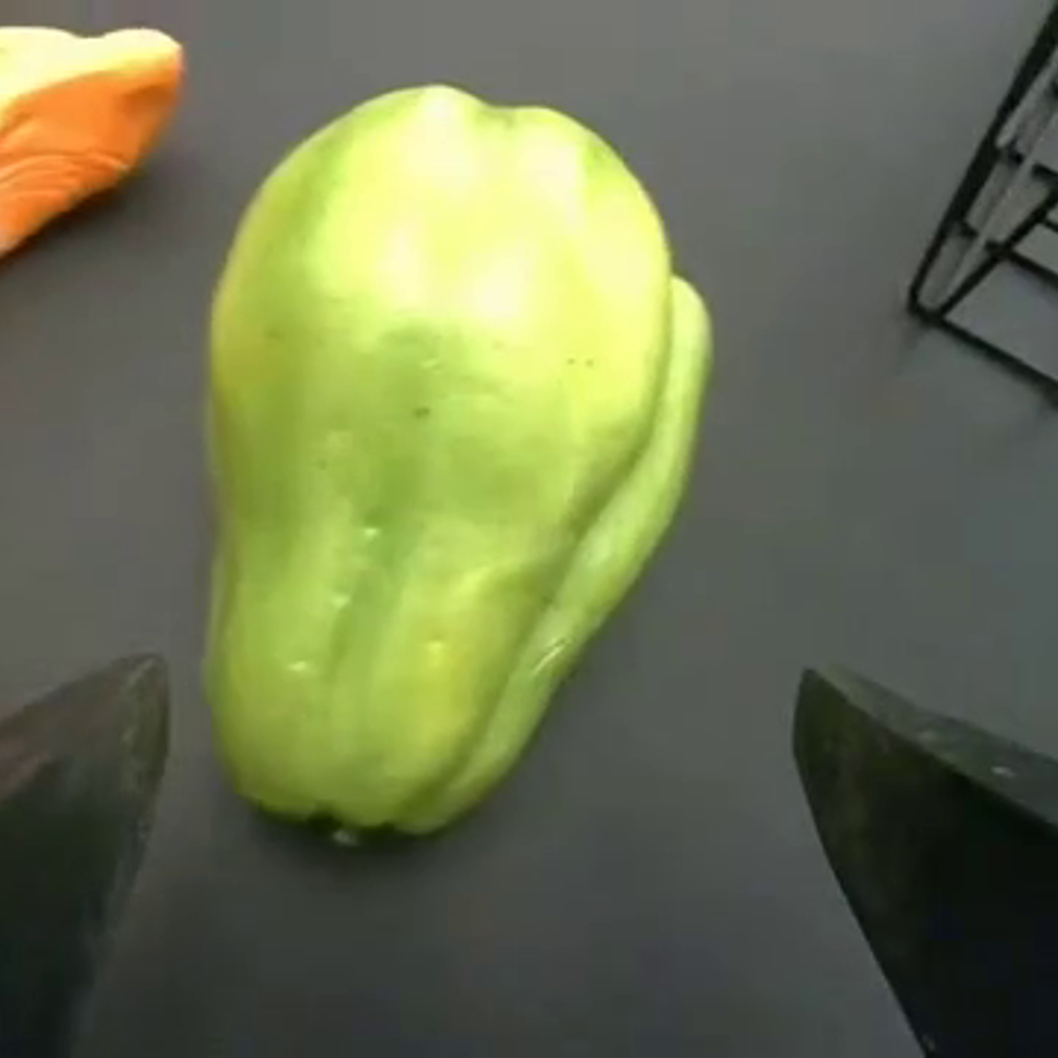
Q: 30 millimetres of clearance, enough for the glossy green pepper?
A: no
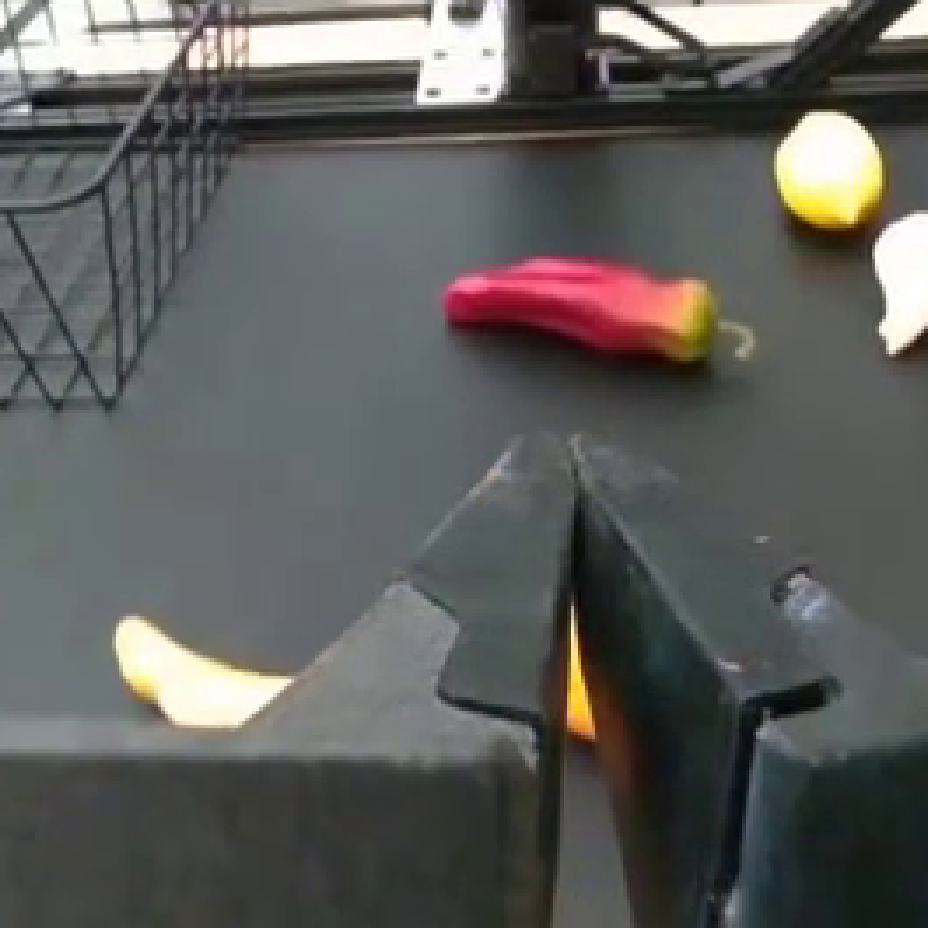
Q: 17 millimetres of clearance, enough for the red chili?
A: no
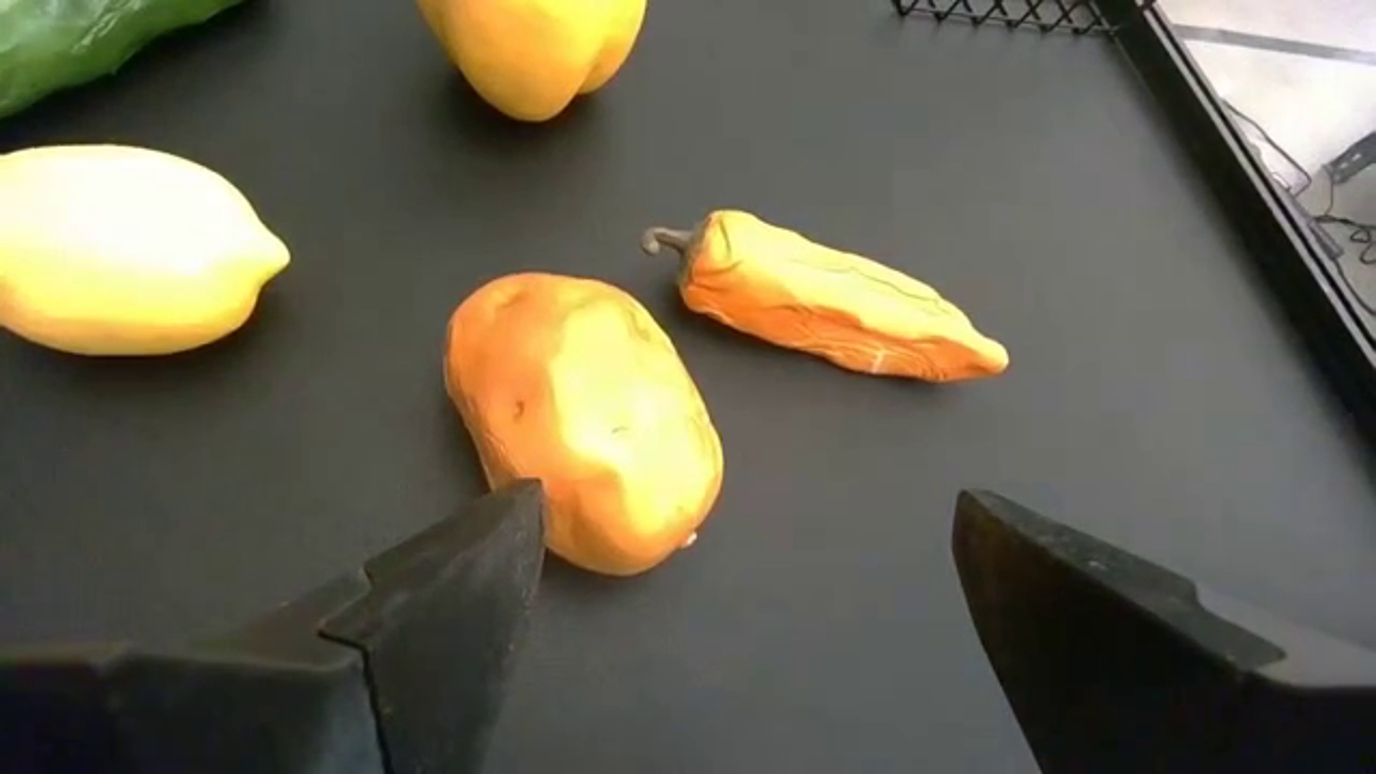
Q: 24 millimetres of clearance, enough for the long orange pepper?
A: no
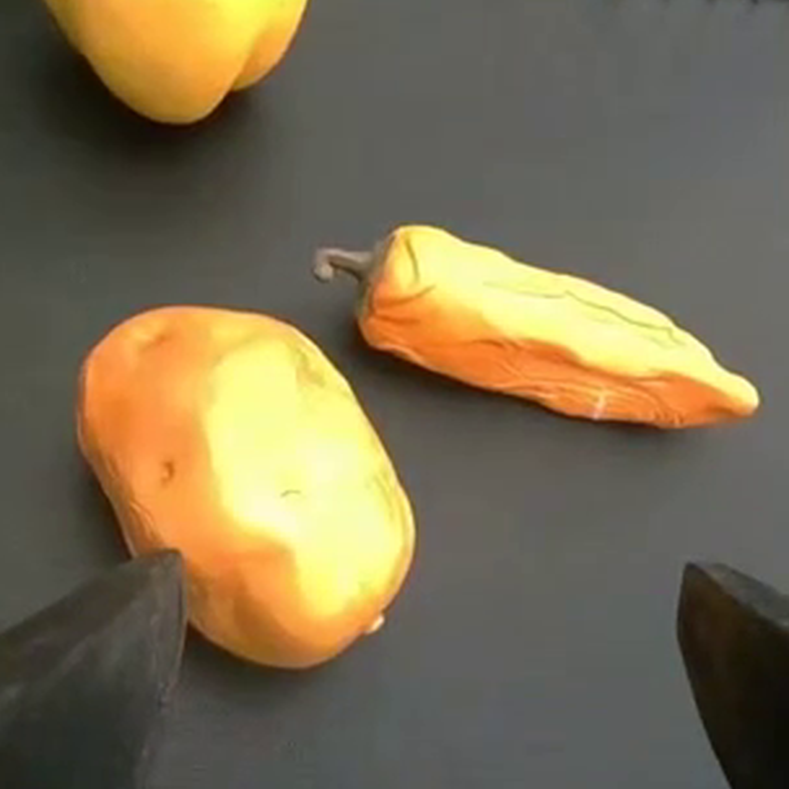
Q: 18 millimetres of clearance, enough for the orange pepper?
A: no
